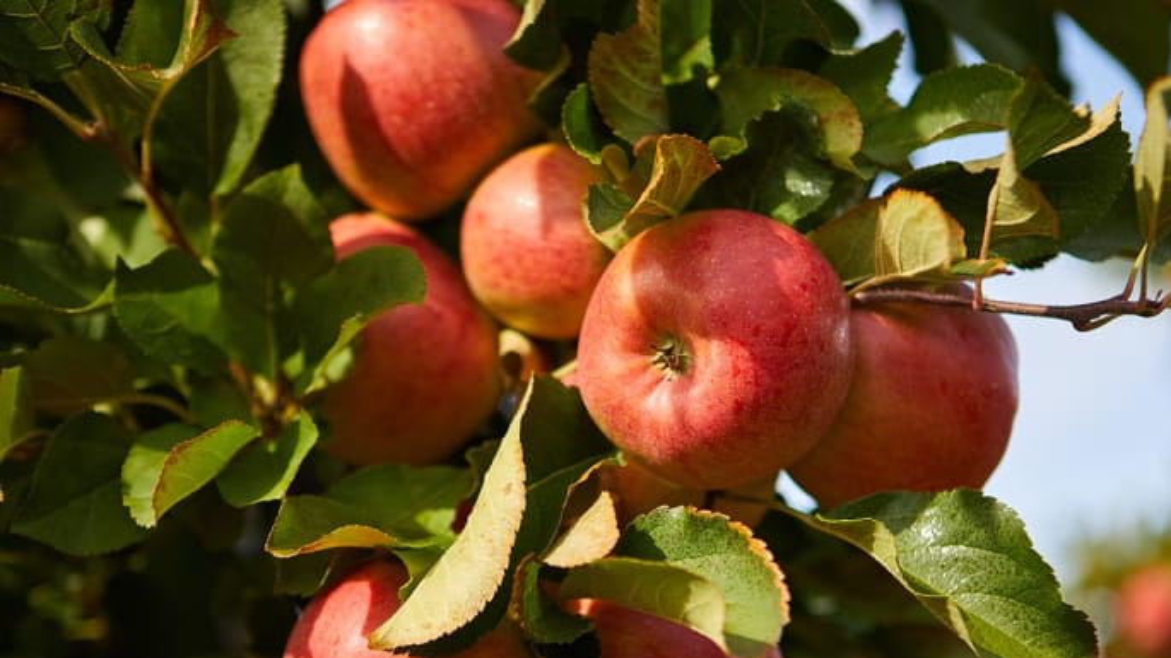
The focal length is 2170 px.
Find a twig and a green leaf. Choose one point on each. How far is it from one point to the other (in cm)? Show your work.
Twig: at (983, 303), depth ~ 58.0 cm
Green leaf: at (973, 576), depth ~ 56.5 cm
Difference across the image ~ 7.2 cm
Depth difference = 58.0 - 56.5 = 1.5 cm
Straight-line distance = sqrt(difference across the image**2 + depth difference**2) = sqrt(7.2**2 + 1.5**2) = 7.4 cm
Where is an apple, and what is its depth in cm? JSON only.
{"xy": [715, 349], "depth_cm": 56.9}
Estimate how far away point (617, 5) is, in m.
0.638
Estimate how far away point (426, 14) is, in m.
0.676
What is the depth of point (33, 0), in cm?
60.6
